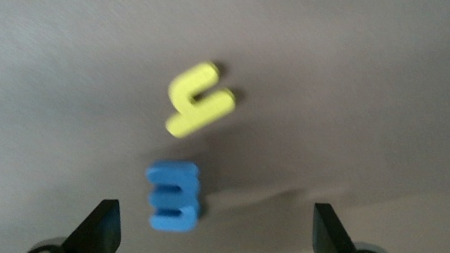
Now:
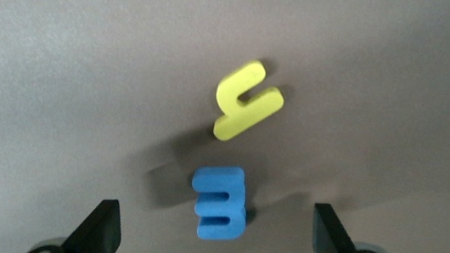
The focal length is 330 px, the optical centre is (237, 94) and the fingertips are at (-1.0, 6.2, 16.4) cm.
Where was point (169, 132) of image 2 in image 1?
[130, 127]
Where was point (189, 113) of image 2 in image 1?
[149, 109]
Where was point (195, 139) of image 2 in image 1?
[155, 135]
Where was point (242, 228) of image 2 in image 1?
[194, 221]
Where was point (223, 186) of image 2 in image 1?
[176, 180]
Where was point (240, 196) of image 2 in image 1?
[193, 190]
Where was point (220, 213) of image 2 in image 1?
[172, 206]
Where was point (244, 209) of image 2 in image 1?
[197, 202]
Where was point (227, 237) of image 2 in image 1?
[179, 229]
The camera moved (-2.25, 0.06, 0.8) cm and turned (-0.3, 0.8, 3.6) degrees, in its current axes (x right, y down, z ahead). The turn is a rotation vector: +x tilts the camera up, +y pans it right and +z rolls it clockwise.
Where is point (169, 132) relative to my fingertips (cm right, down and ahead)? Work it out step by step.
Same point in image 1: (130, 127)
Lens distortion: small
Corrected for the turn = (130, 127) rotated by (0.3, -0.8, -3.6) degrees = (127, 132)
Disparity in x = 127 − 169 = -42 px
Pixels from centre = 127 − 237 = -110 px
Depth = (focal length × move right − pixels from centre × move ahead) / disparity = (330 × (-2.25) − (-110) × 0.8) / (-42) = (-742.5 − (-88)) / (-42) = -654.5 / (-42) = 15.6 cm
Right of the camera = (x − centre x) × depth / focal length = (169 − 237) × 15.6 / 330 = -3.2 cm
Down from the camera = (y − centre y) × depth / focal length = (132 − 94) × 15.6 / 330 = 1.8 cm
From the fingertips = (right, down, depth) − fingertips = (-3.2, 1.8, 15.6) − (-1.0, 6.2, 16.4) = (-2.2, -4.4, -0.8) cm
Between the fingers? no
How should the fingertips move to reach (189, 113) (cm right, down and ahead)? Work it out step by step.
Same point in image 1: (149, 109)
Lens distortion: small
Corrected for the turn = (149, 109) rotated by (0.3, -0.8, -3.6) degrees = (145, 113)
Disparity in x = 145 − 189 = -44 px
Pixels from centre = 145 − 237 = -92 px
Depth = (focal length × move right − pixels from centre × move ahead) / disparity = (330 × (-2.25) − (-92) × 0.8) / (-44) = (-742.5 − (-73.6)) / (-44) = -668.9 / (-44) = 15.2 cm
Right of the camera = (x − centre x) × depth / focal length = (189 − 237) × 15.2 / 330 = -2.2 cm
Down from the camera = (y − centre y) × depth / focal length = (113 − 94) × 15.2 / 330 = 0.9 cm
From the fingertips = (right, down, depth) − fingertips = (-2.2, 0.9, 15.2) − (-1.0, 6.2, 16.4) = (-1.2, -5.3, -1.2) cm
Between the fingers? no
